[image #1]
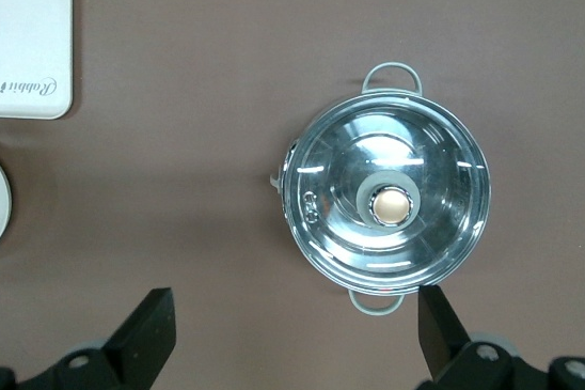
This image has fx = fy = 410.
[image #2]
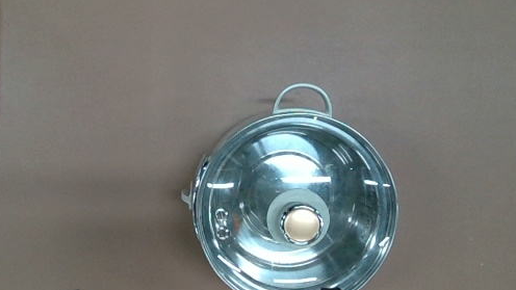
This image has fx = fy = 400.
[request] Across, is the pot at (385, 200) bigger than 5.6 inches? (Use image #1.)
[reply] Yes
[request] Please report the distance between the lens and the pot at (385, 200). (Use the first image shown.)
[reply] 17.1 inches
